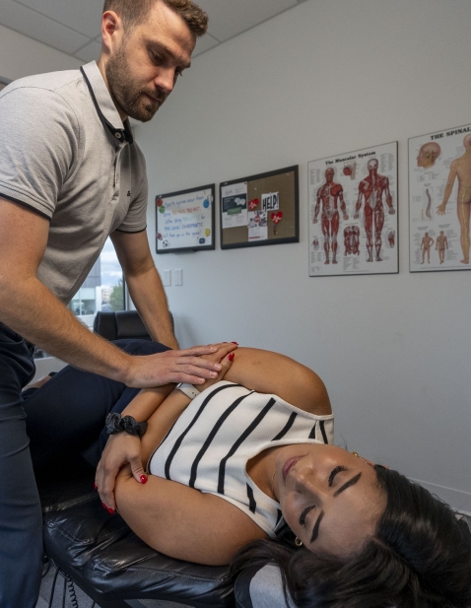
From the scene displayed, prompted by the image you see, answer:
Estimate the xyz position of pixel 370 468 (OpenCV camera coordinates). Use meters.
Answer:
(0.29, 0.35, 0.93)

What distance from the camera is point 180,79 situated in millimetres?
3404

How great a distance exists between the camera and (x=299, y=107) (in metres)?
2.73

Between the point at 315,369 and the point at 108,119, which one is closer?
the point at 108,119

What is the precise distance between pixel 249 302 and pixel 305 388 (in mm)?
1921

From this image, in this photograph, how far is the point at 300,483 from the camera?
0.89 m

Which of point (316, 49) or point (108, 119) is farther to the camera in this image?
point (316, 49)

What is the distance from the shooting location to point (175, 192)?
11.3ft

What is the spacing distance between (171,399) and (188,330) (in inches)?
88.5

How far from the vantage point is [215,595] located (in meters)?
0.84

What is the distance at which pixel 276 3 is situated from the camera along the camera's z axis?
2.72 meters

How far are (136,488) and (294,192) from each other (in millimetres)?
2136

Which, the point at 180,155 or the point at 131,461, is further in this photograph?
the point at 180,155

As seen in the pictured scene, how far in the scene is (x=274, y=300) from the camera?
2.87 meters

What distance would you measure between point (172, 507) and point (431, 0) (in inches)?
102

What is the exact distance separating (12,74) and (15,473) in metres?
3.00

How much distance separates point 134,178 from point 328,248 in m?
1.45

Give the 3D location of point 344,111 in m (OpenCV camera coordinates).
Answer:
(0.63, -1.11, 2.53)

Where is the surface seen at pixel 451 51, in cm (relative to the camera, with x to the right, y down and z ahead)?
(106, -124, 215)

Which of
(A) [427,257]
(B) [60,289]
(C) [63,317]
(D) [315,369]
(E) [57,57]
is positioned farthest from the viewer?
(E) [57,57]

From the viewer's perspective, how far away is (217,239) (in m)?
3.22

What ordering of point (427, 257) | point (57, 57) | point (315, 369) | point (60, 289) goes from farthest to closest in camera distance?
1. point (57, 57)
2. point (315, 369)
3. point (427, 257)
4. point (60, 289)

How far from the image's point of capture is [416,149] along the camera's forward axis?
2.27 metres
